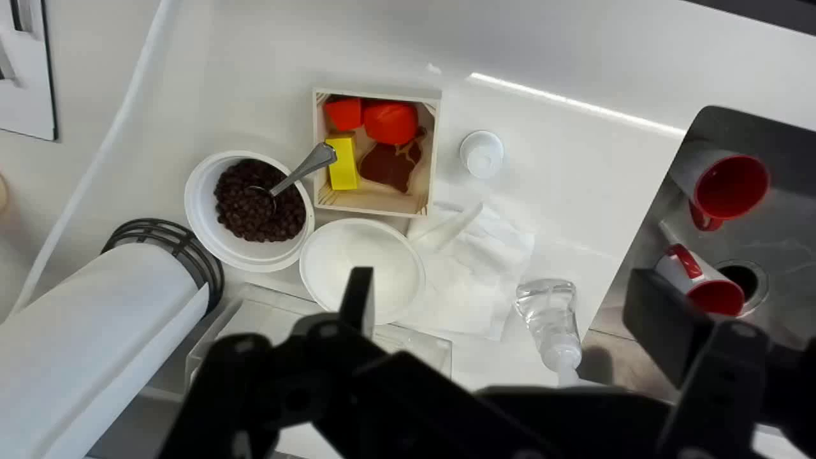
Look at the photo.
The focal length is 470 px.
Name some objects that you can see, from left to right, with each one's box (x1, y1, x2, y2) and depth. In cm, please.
1. white paper towel roll: [0, 244, 208, 458], 43.6 cm
2. white bowl: [184, 150, 314, 272], 56.8 cm
3. clear plastic container: [185, 284, 453, 388], 65.6 cm
4. metal spoon: [247, 142, 337, 214], 50.0 cm
5. white bowl: [300, 219, 425, 324], 56.9 cm
6. wooden box: [312, 86, 441, 217], 55.4 cm
7. yellow block: [326, 134, 359, 190], 53.1 cm
8. white napkin: [400, 201, 534, 340], 59.7 cm
9. white plastic cap: [460, 131, 504, 179], 51.4 cm
10. clear plastic bottle: [515, 279, 581, 386], 58.7 cm
11. white plastic cap: [541, 333, 582, 385], 49.9 cm
12. red and white mug: [655, 244, 745, 316], 71.3 cm
13. red and white mug: [669, 141, 770, 231], 67.0 cm

